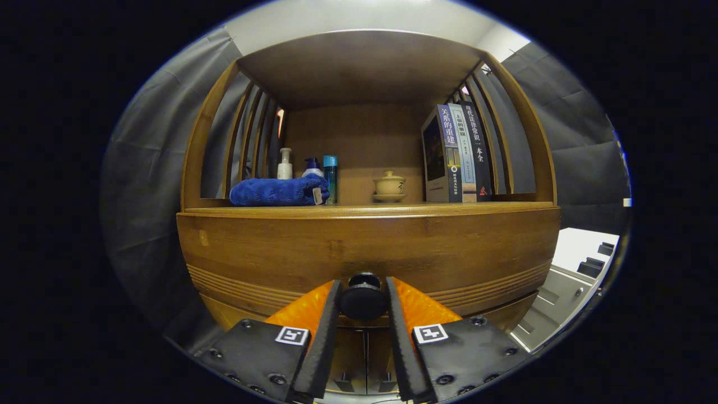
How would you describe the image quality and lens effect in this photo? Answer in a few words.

Fairly clear, fisheye distortion, black corners

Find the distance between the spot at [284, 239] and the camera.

16.2 centimetres

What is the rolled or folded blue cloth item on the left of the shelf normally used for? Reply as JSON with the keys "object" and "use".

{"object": "towel", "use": "drying or wiping things"}

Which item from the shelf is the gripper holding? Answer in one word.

None

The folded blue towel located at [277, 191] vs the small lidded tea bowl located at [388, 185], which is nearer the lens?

the folded blue towel

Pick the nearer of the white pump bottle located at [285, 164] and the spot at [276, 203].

the spot at [276, 203]

